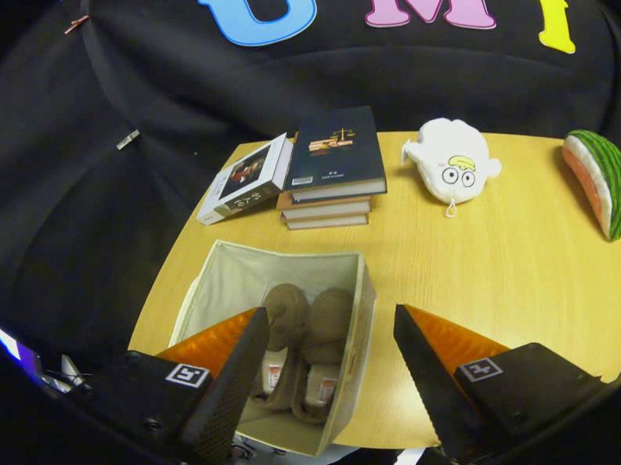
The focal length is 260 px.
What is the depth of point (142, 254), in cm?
80.0
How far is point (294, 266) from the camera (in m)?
0.307
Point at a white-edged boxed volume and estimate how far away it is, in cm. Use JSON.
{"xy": [247, 183], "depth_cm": 51.2}
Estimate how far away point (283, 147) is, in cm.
53.2
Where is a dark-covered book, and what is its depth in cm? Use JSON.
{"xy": [337, 170], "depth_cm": 42.9}
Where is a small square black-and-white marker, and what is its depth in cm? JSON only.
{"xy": [480, 369], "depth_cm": 6.2}
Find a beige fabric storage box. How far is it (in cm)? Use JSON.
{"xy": [240, 269], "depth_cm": 35.6}
